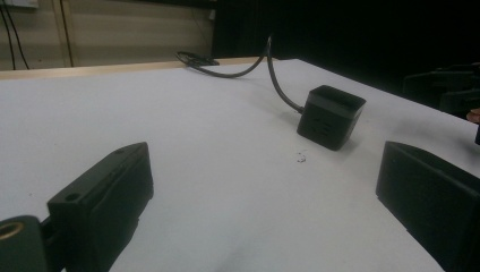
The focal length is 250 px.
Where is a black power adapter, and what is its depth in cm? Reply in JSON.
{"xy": [334, 107], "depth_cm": 28.1}
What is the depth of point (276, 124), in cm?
33.3
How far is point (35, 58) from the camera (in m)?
1.14
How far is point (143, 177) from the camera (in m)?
0.08
